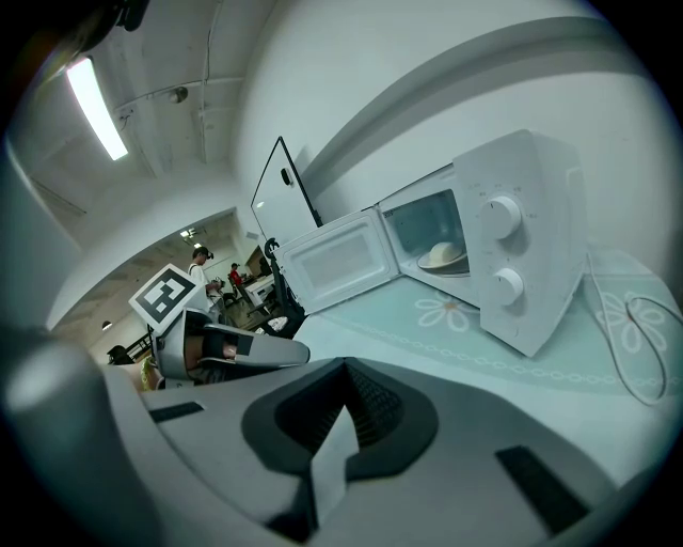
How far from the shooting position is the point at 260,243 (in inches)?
103.73

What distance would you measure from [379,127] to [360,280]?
847 millimetres

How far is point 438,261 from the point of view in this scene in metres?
0.367

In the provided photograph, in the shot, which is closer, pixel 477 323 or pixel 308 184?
pixel 477 323

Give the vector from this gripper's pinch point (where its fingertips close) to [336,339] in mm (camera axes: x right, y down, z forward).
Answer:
(-12, 99, 269)

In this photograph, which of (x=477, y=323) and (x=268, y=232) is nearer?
(x=477, y=323)

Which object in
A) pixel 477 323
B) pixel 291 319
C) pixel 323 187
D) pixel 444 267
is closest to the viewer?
pixel 477 323

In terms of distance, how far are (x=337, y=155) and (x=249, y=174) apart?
165.5 cm

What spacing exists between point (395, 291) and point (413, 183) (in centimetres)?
30.3

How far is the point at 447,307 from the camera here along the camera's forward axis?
1.007 ft

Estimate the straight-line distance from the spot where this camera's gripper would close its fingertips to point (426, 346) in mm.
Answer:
216

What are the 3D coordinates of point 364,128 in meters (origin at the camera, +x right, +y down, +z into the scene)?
(0.115, -0.846, 0.728)

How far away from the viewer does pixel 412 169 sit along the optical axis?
69.5cm

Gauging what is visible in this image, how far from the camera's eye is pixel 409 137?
0.615 m

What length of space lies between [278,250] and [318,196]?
1.023m

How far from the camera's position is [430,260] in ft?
1.290

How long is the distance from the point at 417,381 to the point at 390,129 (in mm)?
1028

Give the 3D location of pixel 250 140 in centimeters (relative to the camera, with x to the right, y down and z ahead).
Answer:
(-111.0, -160.5, 140.2)

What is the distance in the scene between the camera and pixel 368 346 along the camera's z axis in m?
0.309

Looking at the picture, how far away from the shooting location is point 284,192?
110.7cm

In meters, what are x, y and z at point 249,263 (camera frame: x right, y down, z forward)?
(-2.379, -0.329, 3.678)

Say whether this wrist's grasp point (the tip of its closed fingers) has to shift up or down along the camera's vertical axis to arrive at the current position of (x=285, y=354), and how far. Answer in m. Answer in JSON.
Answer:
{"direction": "down", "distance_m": 0.023}

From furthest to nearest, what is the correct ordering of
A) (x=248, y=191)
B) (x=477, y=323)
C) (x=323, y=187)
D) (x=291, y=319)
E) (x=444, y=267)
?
(x=248, y=191)
(x=291, y=319)
(x=323, y=187)
(x=444, y=267)
(x=477, y=323)

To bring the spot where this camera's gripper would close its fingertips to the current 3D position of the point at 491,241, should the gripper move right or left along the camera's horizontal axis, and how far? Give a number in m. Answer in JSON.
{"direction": "right", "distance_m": 0.169}

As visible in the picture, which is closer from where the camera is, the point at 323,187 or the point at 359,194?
the point at 359,194

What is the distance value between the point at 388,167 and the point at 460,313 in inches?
33.38

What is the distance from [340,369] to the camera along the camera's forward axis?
95mm
